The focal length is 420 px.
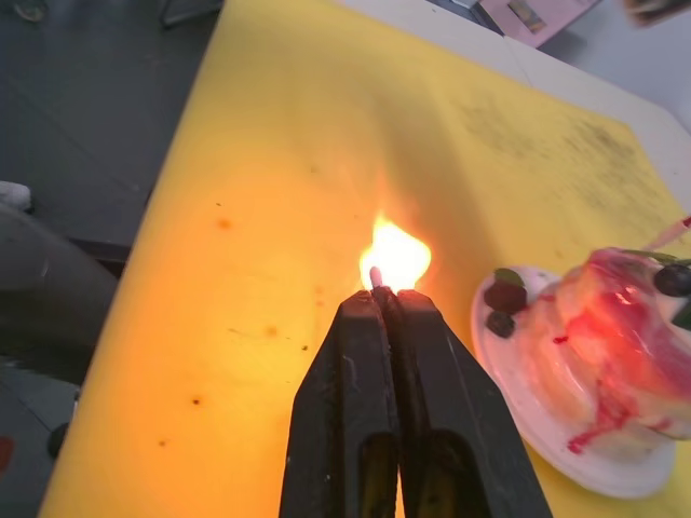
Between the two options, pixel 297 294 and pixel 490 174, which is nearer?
pixel 297 294

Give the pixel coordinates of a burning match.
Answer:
[374, 277]

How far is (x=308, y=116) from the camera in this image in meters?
0.275

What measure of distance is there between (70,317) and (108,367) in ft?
0.764

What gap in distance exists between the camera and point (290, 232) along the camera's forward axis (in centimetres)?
20.9

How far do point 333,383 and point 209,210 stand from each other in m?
0.150

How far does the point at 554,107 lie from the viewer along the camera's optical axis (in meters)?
0.484

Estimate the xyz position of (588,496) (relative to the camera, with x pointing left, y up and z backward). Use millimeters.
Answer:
(-107, -105, -180)

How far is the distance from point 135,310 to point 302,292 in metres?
0.068

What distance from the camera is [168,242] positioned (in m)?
0.180

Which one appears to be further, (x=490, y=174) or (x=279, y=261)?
(x=490, y=174)

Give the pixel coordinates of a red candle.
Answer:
(671, 231)

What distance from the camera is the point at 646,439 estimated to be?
0.548 feet

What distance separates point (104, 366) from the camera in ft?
0.462

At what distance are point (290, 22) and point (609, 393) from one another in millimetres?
348

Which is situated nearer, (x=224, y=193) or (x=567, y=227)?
(x=224, y=193)

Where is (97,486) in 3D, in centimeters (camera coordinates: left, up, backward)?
(7.2, -6.7, -12.1)

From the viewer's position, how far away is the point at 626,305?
0.536 ft

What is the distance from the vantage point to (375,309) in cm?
8.4
